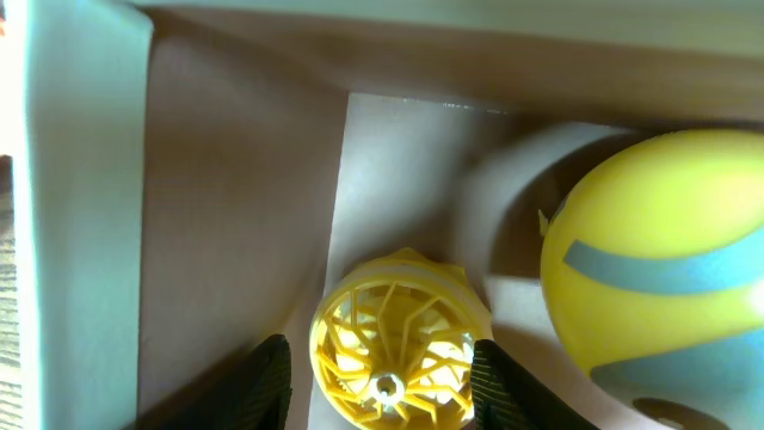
1. Could you tell me the side and height adjustment to line the gripper up with the round toy at x=653, y=252? Tell me briefly.
Shift it 51 millimeters right and 35 millimeters up.
